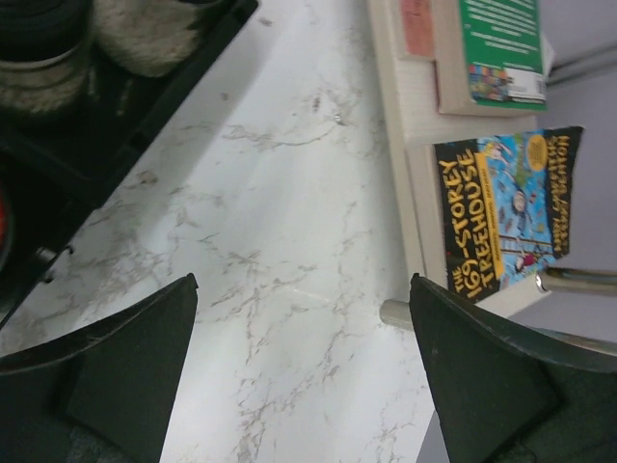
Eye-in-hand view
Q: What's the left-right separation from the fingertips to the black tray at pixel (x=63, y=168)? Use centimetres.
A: left 9.6 centimetres
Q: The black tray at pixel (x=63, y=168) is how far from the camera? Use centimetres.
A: 15.0 centimetres
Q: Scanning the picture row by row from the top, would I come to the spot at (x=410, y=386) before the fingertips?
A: no
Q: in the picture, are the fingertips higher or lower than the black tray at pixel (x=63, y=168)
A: lower
